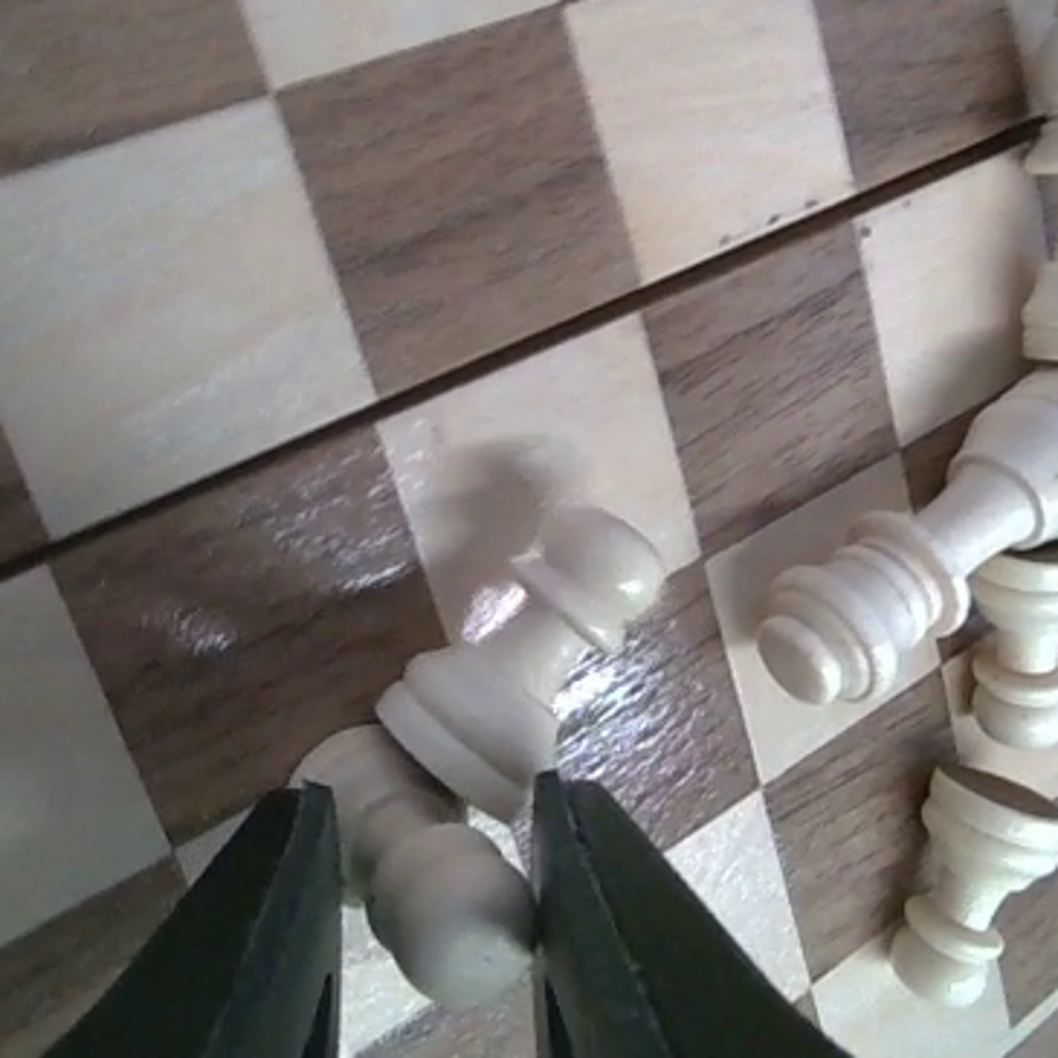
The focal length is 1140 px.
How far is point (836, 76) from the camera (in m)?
0.123
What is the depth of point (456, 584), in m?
0.109
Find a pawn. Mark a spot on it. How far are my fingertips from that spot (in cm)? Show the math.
Where the fingertips would meet: pixel (436, 850), depth ≈ 9.5 cm
Pawn: pixel (1001, 833), depth ≈ 13.1 cm
Forward = object depth - fingertip depth = 13.1 - 9.5 = 3.6 cm
Right of the fingertips ≈ 6.6 cm
Down from the fingertips ≈ 1.2 cm
Straight-line distance = sqrt(forward^2 + right^2 + down^2) = sqrt(3.6^2 + 6.6^2 + 1.2^2) = 7.6 cm
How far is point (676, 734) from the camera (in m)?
0.124
